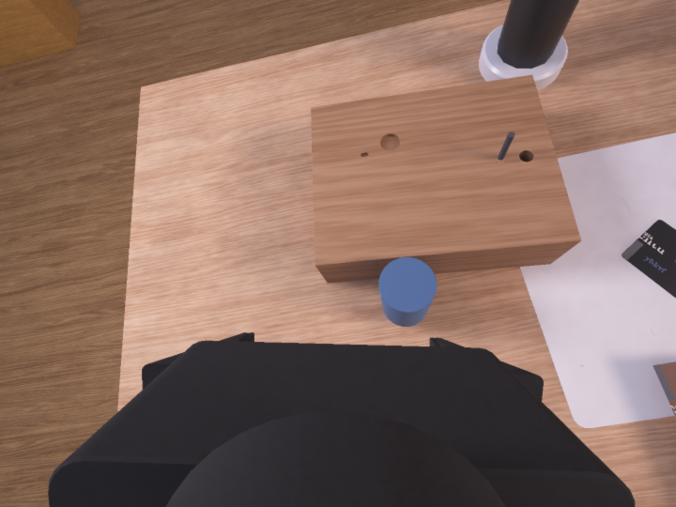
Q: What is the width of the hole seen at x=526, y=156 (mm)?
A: around 12mm
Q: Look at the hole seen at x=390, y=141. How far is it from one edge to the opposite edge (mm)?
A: around 19mm
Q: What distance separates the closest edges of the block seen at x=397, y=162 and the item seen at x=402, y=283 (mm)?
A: around 6mm
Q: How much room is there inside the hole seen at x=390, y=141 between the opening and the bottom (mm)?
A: around 5mm
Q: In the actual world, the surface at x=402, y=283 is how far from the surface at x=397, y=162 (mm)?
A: around 119mm
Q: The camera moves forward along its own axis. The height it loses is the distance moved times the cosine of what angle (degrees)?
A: around 21 degrees
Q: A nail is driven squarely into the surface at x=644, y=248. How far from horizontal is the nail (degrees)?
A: around 90 degrees
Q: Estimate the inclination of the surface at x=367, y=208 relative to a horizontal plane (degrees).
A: around 0 degrees
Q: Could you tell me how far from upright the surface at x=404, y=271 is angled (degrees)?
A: around 90 degrees
